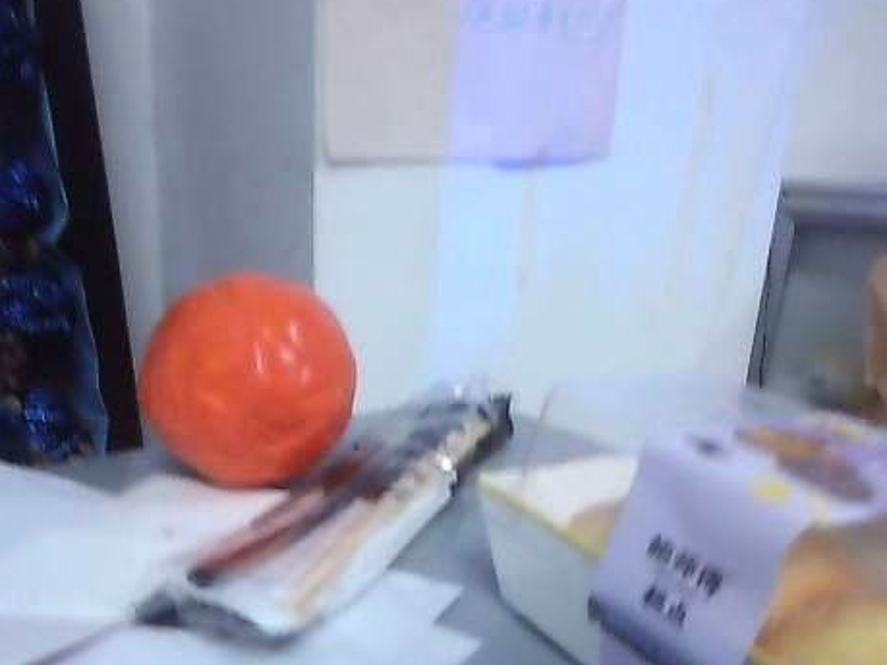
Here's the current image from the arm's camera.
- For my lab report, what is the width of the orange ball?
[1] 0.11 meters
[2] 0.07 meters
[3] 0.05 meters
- 2
